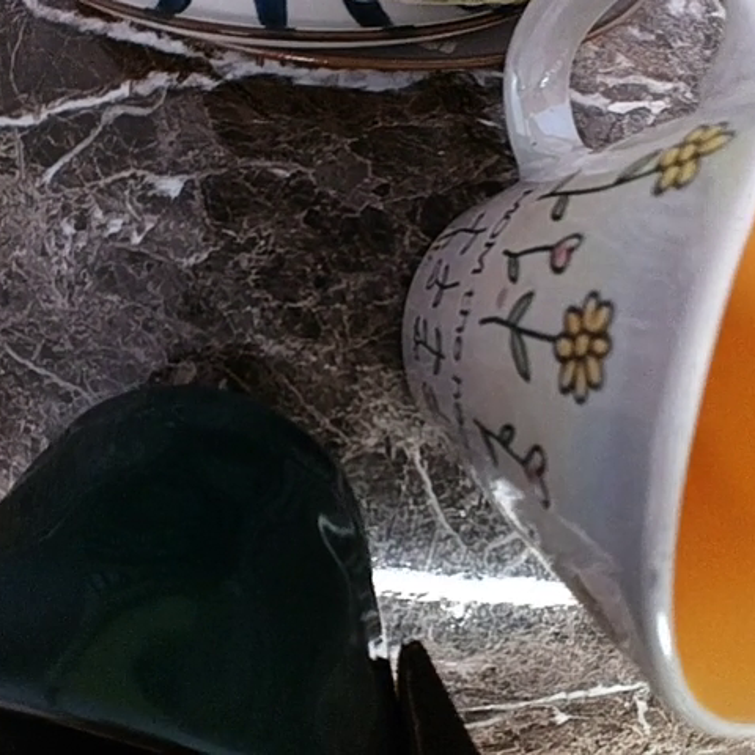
### How far are the pincers' tips from the small dark green cup at <164, 593>? A rough figure will do.
5 cm

